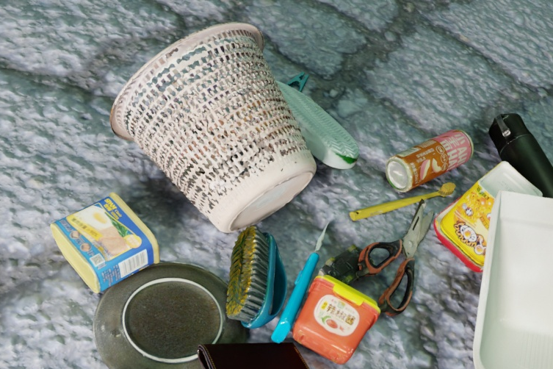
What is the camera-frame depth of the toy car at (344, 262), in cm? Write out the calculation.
Opposite edges: (320, 270), (364, 270)
Actual span parallel to the image plane: about 5.8 cm
Span in pixels = 364 - 320 = 44 px
Focal length: about 670 px
Depth = focal length * actual span / span in pixels = 670 * 5.8 / 44 = 88.3 cm
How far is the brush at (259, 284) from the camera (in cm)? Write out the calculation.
Opposite edges: (263, 231), (251, 329)
Actual span parallel to the image plane: about 12.2 cm
Span in pixels = sqrt((263 - 251)^2 + (329 - 231)^2) = 99 px
Depth = focal length * actual span / span in pixels = 670 * 12.2 / 99 = 82.6 cm
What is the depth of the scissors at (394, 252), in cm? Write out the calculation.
Opposite edges: (422, 200), (392, 315)
Actual span parallel to the image plane: about 16.6 cm
Span in pixels = sqrt((422 - 392)^2 + (315 - 200)^2) = 119 px
Depth = focal length * actual span / span in pixels = 670 * 16.6 / 119 = 93.5 cm
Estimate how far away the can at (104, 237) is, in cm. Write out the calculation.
Opposite edges: (68, 262), (143, 222)
Actual span parallel to the image plane: about 10.1 cm
Span in pixels = sqrt((143 - 68)^2 + (262 - 222)^2) = 85 px
Depth = focal length * actual span / span in pixels = 670 * 10.1 / 85 = 79.6 cm
